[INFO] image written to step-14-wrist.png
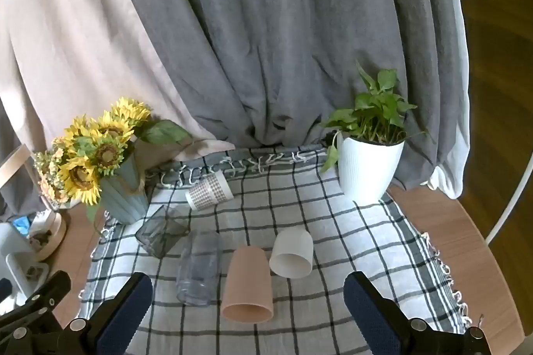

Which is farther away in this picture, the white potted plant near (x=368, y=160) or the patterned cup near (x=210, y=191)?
The more distant is the patterned cup.
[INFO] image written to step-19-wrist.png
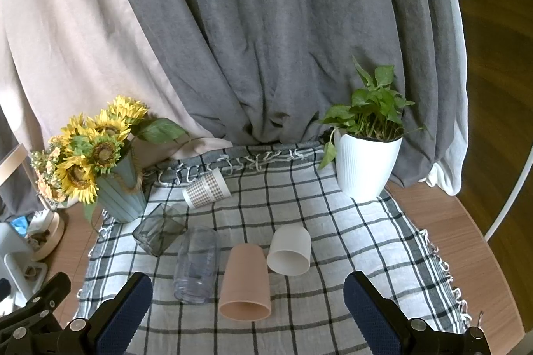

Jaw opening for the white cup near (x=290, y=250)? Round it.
It's about 0.06 m across.
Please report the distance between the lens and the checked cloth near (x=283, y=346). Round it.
0.30 m or so.
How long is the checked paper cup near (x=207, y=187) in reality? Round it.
I'd say 0.09 m.
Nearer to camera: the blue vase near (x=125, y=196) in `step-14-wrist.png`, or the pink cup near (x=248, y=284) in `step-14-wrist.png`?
The pink cup is nearer the lens.
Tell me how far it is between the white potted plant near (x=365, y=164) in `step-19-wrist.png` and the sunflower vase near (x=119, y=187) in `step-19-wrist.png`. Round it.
Looks like 0.49 m.
